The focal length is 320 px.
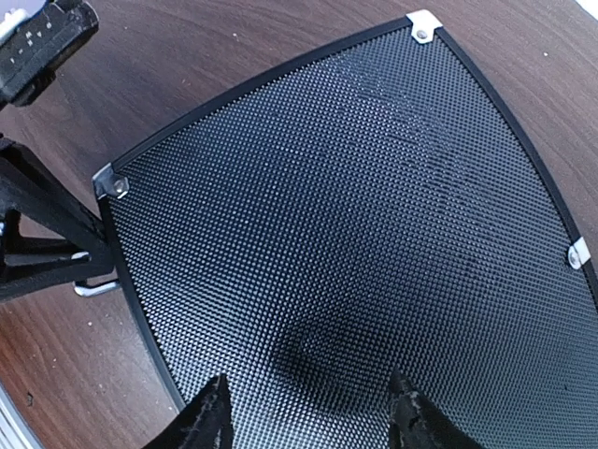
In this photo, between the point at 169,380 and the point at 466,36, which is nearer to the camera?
the point at 169,380

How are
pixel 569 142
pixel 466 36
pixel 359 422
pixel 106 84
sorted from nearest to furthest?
pixel 359 422, pixel 569 142, pixel 466 36, pixel 106 84

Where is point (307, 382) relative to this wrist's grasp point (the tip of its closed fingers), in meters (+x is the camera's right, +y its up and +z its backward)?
(0.000, -0.007, -0.021)

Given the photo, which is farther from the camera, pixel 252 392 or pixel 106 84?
pixel 106 84

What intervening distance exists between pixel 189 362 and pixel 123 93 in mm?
224

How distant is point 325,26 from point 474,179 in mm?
172

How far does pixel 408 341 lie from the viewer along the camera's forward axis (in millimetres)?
112

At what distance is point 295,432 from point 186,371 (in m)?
0.052

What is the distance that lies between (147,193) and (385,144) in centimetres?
10.8

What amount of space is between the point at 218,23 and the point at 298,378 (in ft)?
0.865

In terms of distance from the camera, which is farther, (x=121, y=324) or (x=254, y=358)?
(x=121, y=324)

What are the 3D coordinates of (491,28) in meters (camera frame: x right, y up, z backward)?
(0.159, 0.164, -0.201)

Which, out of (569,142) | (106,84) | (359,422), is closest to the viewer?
(359,422)

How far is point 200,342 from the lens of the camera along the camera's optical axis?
4.72 inches

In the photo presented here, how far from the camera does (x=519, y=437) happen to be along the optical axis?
97mm

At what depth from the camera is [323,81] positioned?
0.442 ft

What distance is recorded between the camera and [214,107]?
0.138 metres

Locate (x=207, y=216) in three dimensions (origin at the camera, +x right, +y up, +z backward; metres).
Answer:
(-0.040, 0.003, -0.129)

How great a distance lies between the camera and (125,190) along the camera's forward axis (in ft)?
0.444

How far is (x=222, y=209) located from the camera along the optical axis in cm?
12.9

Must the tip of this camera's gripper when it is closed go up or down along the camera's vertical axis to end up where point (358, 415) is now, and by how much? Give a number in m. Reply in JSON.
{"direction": "down", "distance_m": 0.022}

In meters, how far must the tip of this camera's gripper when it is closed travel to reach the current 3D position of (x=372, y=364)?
0.032

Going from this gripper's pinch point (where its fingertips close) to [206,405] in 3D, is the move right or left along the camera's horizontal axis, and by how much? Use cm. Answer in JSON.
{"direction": "left", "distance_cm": 2.7}

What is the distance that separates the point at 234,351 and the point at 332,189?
0.076m

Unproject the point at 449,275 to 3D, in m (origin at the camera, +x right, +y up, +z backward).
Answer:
(0.058, -0.021, -0.115)

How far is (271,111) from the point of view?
5.30 inches

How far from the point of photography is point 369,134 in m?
0.128
